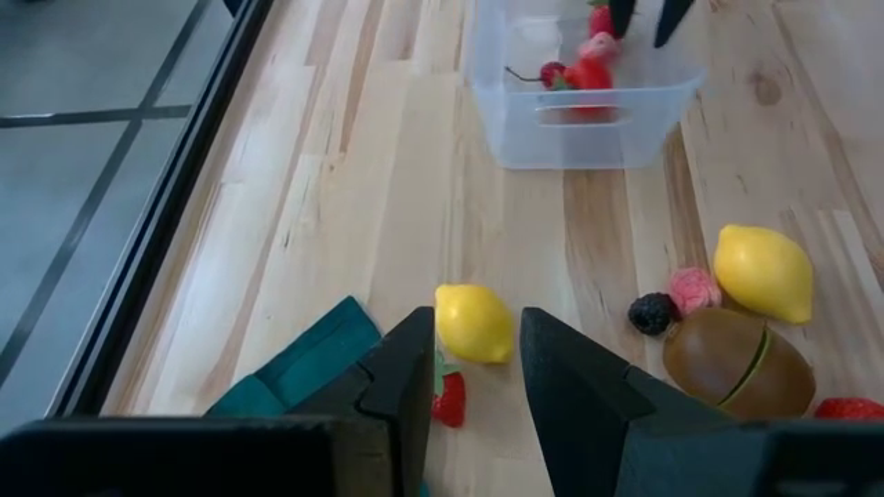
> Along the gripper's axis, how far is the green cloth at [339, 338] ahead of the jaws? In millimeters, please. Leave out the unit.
167
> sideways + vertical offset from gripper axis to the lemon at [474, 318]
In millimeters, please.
right 6 and down 70
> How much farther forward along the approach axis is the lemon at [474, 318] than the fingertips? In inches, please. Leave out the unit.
5.4
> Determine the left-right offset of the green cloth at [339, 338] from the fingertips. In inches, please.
left 3.2
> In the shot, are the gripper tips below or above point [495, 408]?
Above.
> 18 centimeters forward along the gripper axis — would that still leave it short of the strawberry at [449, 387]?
Nope.
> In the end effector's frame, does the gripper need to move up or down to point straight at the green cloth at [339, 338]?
down
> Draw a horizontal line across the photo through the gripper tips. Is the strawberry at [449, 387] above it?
Nope.
